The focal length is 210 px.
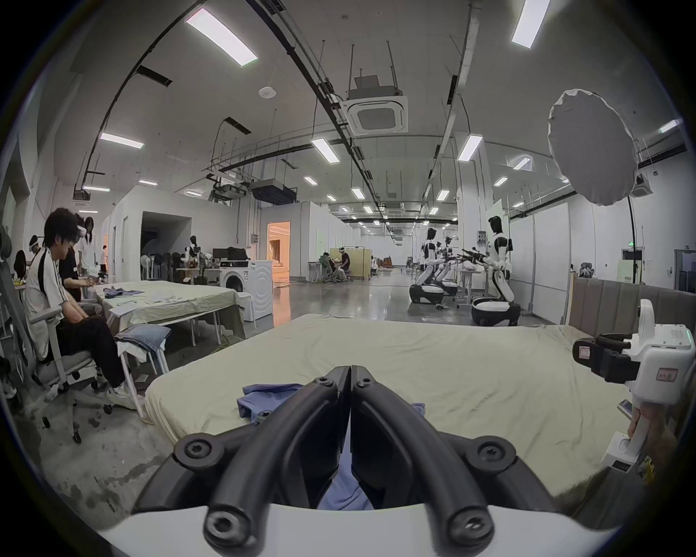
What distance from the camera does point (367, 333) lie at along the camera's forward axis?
1.04 m

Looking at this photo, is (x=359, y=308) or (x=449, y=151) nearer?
(x=359, y=308)

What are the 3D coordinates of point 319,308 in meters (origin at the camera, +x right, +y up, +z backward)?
(-0.537, -0.552, -3.886)

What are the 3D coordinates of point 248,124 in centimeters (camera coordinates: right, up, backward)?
(-315.1, 488.5, -478.5)

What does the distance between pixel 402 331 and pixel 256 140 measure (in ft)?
25.39

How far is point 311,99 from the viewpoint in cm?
391.4

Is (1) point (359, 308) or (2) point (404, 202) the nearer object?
(1) point (359, 308)

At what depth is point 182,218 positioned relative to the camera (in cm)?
520.0

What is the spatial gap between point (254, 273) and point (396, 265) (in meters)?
6.71

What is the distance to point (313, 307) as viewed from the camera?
3940mm

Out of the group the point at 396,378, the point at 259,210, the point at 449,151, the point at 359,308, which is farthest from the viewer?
the point at 259,210

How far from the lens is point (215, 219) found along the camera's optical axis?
6.35m

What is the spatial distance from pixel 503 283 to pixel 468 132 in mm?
5698

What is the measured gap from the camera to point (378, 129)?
305.9 cm

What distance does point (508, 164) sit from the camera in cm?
530.0

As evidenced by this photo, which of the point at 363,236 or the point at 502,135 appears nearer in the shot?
the point at 502,135

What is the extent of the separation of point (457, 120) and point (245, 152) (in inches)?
289.01

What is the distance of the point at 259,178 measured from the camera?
23.385 ft

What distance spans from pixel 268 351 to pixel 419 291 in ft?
12.00

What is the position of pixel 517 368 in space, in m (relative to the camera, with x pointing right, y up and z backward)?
(0.638, -0.335, -0.555)

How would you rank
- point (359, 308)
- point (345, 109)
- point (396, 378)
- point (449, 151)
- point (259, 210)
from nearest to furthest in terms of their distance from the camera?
1. point (396, 378)
2. point (345, 109)
3. point (359, 308)
4. point (449, 151)
5. point (259, 210)

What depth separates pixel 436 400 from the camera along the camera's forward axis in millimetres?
471

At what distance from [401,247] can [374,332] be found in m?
7.69
